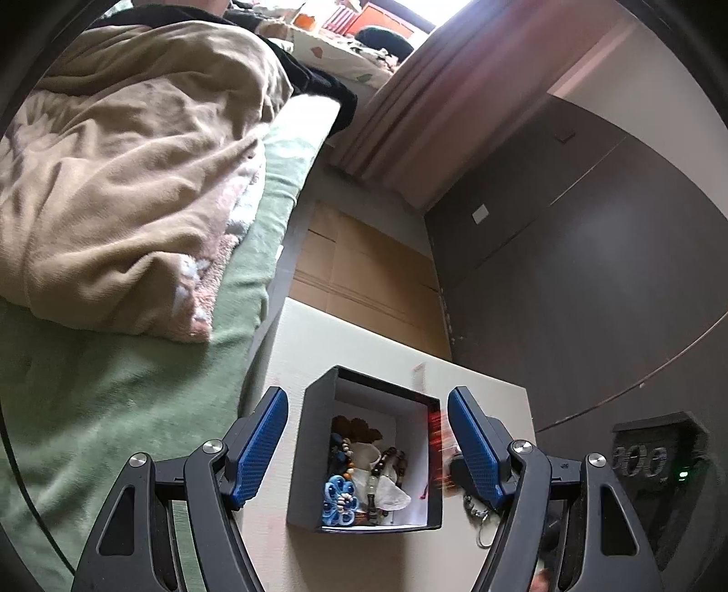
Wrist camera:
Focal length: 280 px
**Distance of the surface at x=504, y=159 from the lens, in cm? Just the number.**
113.9

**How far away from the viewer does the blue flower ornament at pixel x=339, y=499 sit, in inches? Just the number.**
6.2

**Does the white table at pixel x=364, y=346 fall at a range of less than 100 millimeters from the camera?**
no

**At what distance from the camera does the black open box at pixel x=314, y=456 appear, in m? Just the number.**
0.162

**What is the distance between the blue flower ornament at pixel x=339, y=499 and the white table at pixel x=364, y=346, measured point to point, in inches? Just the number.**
6.4

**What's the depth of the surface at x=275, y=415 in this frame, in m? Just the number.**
0.099

